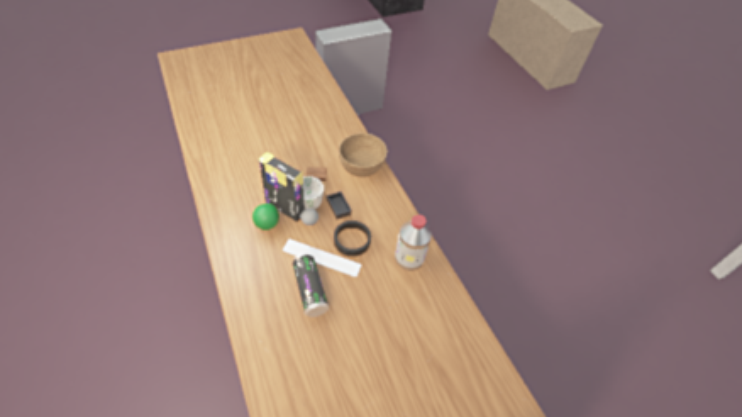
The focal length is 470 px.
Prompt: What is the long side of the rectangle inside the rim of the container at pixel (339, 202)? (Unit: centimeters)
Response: 6.4 cm.

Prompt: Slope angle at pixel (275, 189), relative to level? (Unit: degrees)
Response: 90 deg.

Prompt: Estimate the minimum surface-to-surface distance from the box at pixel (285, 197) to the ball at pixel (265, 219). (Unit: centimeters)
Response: 1.7 cm.

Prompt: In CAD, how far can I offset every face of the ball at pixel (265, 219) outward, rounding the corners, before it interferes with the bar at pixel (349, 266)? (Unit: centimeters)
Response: 4.7 cm.

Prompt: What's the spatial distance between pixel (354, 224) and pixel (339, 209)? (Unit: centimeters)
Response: 7.1 cm.

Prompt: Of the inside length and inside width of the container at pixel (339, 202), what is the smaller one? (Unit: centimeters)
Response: 3.6 cm.

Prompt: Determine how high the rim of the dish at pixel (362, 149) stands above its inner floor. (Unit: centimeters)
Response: 5.2 cm.

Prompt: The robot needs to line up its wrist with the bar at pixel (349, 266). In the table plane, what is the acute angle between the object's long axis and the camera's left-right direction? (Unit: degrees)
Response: 20 deg.

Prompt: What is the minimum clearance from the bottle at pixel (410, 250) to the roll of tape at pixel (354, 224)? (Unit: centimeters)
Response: 6.4 cm.

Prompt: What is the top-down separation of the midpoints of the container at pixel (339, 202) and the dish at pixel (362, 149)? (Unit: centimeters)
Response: 17.0 cm.

